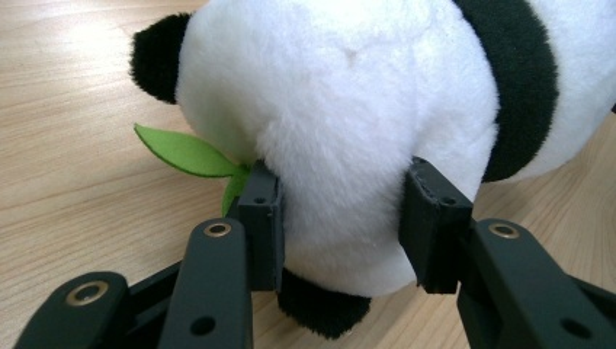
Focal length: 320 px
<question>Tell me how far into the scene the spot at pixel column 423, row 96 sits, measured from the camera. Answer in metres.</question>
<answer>Roughly 0.087 metres.</answer>
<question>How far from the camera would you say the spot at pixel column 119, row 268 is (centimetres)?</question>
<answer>Roughly 12.5 centimetres.</answer>
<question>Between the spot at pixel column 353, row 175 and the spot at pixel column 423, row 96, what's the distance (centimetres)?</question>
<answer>Roughly 3.0 centimetres.</answer>
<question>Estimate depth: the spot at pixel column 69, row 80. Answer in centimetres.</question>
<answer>Roughly 17.3 centimetres.</answer>
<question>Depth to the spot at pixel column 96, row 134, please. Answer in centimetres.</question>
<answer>Roughly 15.9 centimetres.</answer>
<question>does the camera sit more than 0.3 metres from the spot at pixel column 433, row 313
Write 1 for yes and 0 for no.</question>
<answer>0</answer>
